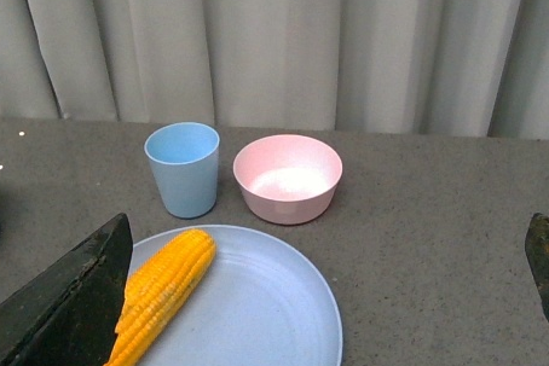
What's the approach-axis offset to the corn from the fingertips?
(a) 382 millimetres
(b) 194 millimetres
(b) 194 millimetres
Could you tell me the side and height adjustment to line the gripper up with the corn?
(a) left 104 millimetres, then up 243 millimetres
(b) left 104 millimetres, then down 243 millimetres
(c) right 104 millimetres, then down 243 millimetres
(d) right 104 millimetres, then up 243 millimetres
(b) left 104 millimetres, then down 243 millimetres
